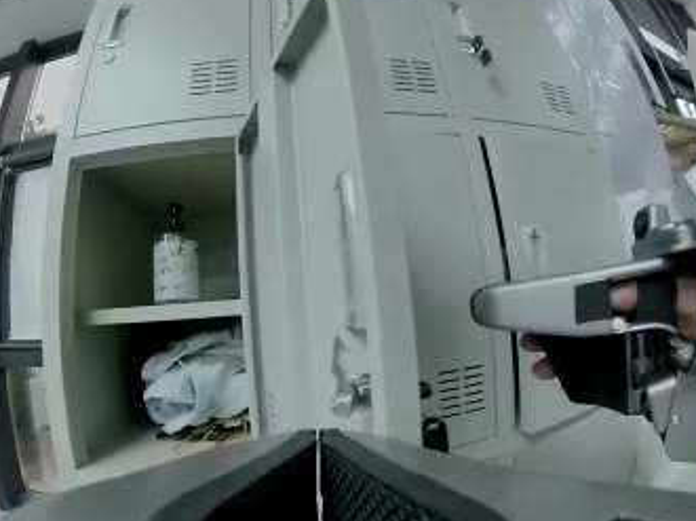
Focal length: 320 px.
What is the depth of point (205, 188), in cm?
50.9
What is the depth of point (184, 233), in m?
0.51
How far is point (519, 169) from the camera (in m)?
0.42
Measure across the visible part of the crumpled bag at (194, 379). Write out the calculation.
Actual size ~ 13.5 cm
Endpoints: (186, 340), (205, 425)
Apparent size = sqrt((205 - 186)**2 + (425 - 340)**2) = 87 px
